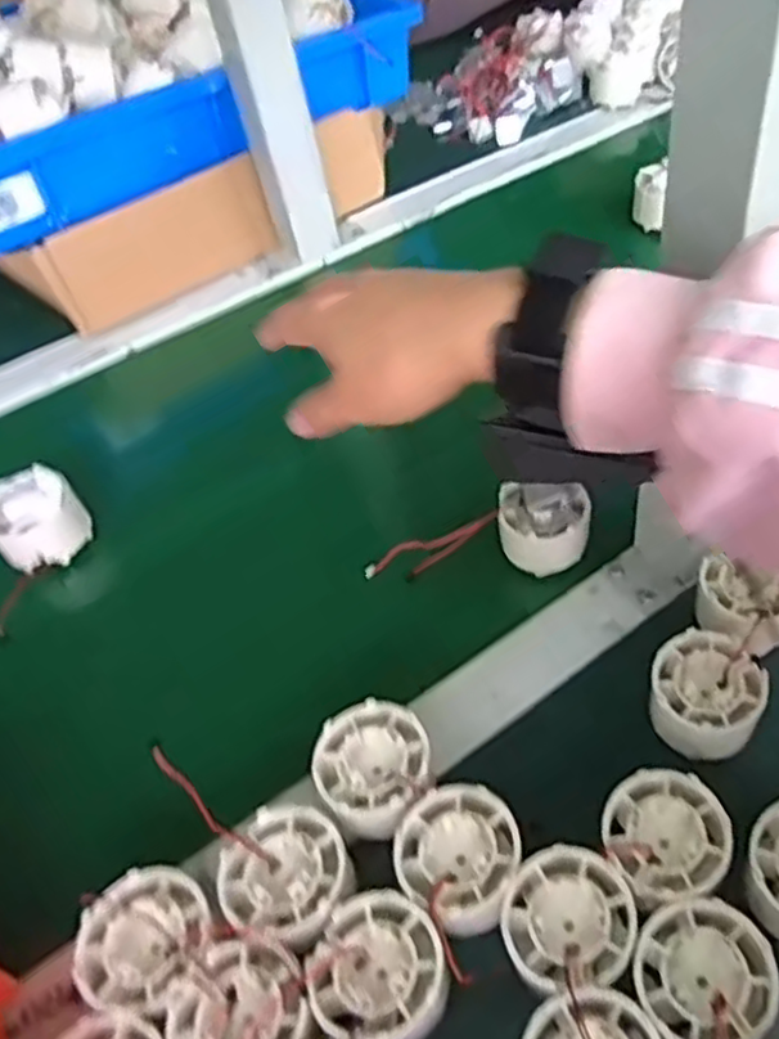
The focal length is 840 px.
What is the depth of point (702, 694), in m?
0.384
